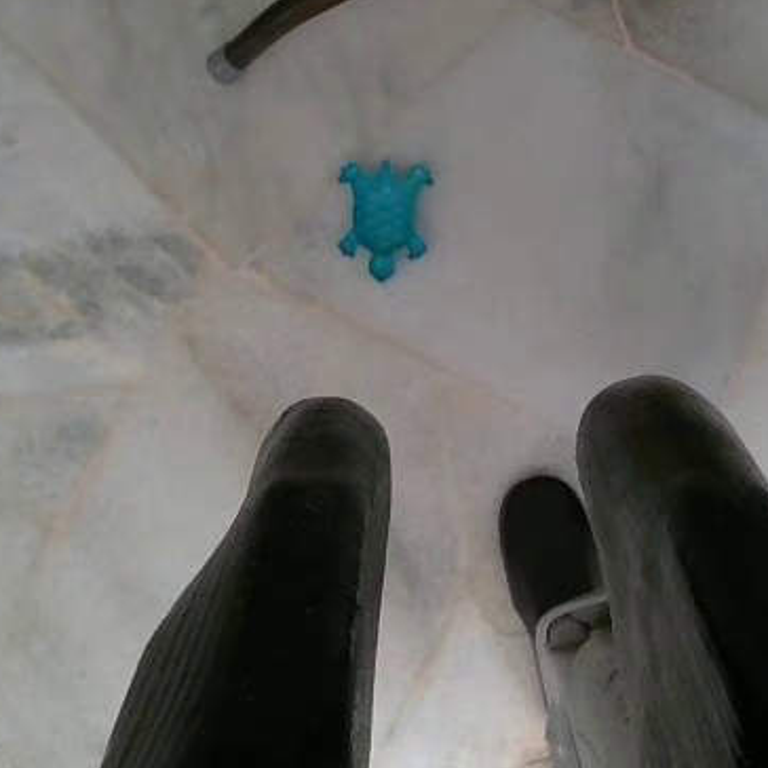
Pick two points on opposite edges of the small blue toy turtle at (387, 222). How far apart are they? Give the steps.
Physical span ≈ 8.7 cm
Opposite edges: (387, 163), (387, 279)
Apparent span = 279 - 163 = 116 px
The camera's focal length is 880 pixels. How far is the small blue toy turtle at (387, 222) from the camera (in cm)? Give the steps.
Distance = focal length × physical span / apparent span = 880 × 8.7 / 116 = 66.0 cm
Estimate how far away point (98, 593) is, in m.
0.670
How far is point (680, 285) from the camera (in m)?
0.657
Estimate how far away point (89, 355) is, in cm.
67.6
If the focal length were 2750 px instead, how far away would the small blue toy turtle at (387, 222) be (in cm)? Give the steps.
Distance = focal length × physical span / apparent span = 2750 × 8.7 / 116 = 206.2 cm
